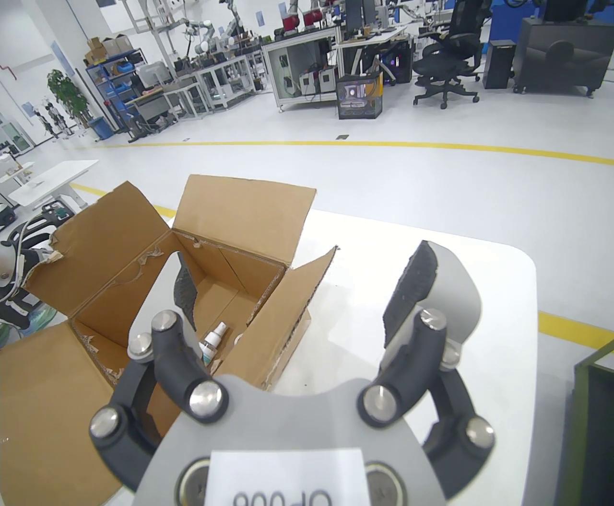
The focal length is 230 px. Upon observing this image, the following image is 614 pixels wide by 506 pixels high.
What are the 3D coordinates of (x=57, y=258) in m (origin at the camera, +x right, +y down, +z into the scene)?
(-0.360, 0.017, 0.325)

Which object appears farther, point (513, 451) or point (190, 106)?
point (190, 106)

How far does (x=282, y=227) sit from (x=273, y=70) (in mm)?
3683

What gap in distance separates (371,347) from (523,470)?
0.229 metres

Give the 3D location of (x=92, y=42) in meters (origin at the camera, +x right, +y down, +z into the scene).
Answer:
(-3.964, -3.951, 3.952)

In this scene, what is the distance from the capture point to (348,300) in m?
0.443

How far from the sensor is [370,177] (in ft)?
5.876

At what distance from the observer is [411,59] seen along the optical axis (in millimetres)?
3081

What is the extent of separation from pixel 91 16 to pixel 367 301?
730.5 cm

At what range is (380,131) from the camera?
228.3 centimetres

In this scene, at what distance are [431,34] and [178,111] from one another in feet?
15.036

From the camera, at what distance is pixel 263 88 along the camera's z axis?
15.658 feet

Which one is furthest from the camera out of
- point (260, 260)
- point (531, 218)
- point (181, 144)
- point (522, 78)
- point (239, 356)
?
point (181, 144)

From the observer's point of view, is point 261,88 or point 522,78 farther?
point 261,88

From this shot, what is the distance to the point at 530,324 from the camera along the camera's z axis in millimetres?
333

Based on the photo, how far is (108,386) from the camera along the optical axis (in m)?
0.239

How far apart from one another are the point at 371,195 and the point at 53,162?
5979 millimetres

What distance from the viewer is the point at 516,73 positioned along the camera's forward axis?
2245 mm

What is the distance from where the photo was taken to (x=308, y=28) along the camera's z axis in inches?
118.76

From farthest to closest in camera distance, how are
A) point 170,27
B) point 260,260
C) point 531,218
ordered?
point 170,27 > point 531,218 > point 260,260

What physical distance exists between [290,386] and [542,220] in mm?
1607

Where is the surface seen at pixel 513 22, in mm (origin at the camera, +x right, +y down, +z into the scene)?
(2495, -2595, 2238)

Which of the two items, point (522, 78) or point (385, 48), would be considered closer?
point (522, 78)
